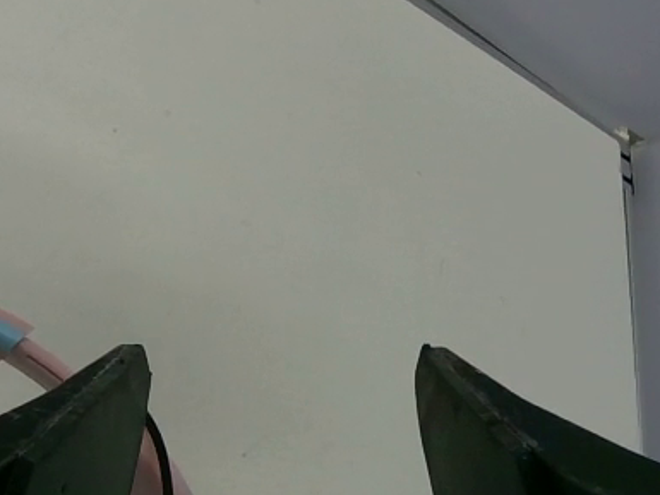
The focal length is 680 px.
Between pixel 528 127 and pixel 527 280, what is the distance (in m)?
0.159

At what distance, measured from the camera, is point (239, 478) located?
1.226 ft

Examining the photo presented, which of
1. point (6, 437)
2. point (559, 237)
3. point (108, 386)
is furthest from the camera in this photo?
point (559, 237)

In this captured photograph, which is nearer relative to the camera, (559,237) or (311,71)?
(311,71)

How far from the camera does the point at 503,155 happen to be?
2.025ft

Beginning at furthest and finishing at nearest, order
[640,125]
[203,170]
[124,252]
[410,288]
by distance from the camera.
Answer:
[640,125] > [410,288] > [203,170] > [124,252]

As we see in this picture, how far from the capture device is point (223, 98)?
0.448 m

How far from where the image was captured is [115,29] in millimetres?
413

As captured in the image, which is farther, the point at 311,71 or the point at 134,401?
the point at 311,71

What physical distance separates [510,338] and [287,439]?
0.228 meters

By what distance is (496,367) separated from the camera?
52.7cm

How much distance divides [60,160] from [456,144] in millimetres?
336

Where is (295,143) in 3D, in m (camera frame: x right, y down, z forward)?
(-0.024, -0.073, 0.474)

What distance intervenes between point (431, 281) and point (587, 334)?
18.8 cm

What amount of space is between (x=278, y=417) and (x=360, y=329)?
90 mm

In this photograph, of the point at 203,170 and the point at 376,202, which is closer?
the point at 203,170

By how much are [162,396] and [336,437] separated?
120 mm

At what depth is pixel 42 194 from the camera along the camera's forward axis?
0.354 meters

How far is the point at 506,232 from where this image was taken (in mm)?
586

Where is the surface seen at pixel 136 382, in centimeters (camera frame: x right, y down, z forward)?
(-4.1, 2.9, 14.0)

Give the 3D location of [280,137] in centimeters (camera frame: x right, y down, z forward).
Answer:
(-3.5, -7.5, 46.6)

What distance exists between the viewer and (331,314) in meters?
0.448

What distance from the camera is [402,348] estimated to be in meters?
0.476
